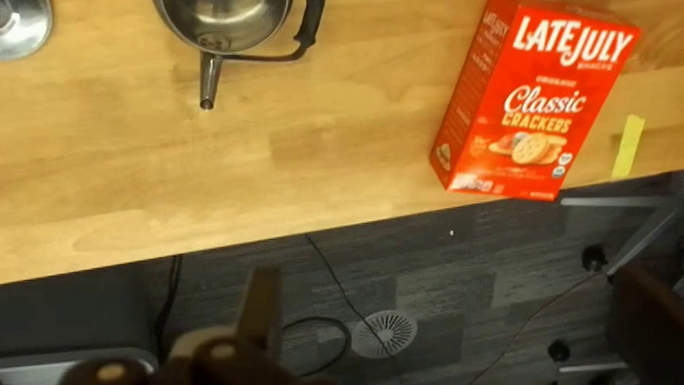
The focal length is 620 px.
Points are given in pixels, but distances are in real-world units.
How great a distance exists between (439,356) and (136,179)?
165.4 cm

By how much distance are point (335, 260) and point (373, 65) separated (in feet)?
3.84

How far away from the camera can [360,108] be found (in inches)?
25.11

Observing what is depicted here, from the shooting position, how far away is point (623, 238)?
1.93 m

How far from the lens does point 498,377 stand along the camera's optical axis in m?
2.23

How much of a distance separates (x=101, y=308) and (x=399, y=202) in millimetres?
919

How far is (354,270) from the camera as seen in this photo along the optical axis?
1774 mm

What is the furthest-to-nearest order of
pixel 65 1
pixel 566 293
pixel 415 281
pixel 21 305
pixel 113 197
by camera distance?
pixel 566 293 → pixel 415 281 → pixel 21 305 → pixel 113 197 → pixel 65 1

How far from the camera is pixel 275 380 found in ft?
0.34

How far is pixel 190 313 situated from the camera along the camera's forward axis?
174.0 centimetres

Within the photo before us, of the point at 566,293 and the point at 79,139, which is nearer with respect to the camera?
the point at 79,139

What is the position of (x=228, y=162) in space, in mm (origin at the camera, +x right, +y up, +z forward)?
(-118, 31, 642)

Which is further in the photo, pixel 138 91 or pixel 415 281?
pixel 415 281

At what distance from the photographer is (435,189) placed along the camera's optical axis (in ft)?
2.36

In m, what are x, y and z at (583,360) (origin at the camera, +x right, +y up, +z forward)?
(0.893, -0.622, 2.252)

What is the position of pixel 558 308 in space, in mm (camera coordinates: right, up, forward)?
(730, -392, 2063)

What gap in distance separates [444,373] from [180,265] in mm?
1045

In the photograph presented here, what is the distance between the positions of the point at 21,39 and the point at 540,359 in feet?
6.88

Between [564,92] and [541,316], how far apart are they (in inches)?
64.24

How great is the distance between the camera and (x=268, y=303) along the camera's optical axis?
0.13 metres

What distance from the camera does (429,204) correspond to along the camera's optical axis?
72.8 cm

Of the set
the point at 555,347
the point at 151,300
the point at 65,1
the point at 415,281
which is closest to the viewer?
the point at 65,1

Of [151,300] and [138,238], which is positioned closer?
[138,238]
